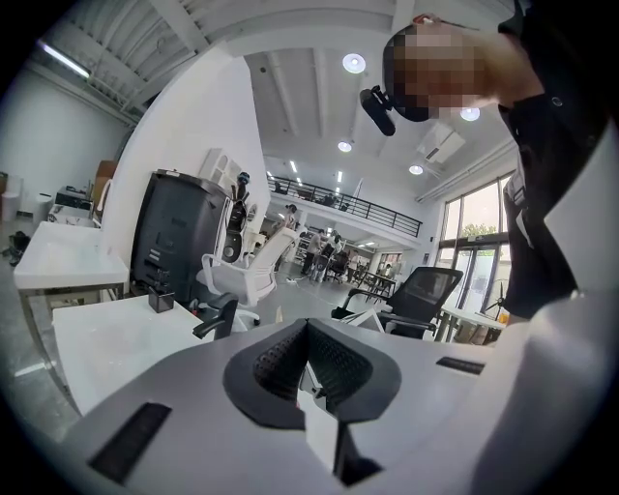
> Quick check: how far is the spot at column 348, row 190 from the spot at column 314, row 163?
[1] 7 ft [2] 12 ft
[1] 7 ft
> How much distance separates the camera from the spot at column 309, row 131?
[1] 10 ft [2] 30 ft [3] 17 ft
[3] 17 ft
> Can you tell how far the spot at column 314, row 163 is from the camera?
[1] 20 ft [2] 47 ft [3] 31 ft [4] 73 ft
[1] 20 ft
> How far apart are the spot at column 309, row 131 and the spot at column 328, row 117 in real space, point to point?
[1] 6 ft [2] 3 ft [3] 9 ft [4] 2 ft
[2] 3 ft
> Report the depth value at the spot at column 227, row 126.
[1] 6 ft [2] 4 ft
[1] 6 ft
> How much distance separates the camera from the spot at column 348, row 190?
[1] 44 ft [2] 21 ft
[2] 21 ft
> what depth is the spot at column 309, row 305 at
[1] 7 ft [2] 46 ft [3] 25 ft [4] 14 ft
[1] 7 ft
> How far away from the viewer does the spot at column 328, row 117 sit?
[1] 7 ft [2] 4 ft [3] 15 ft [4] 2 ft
[3] 15 ft
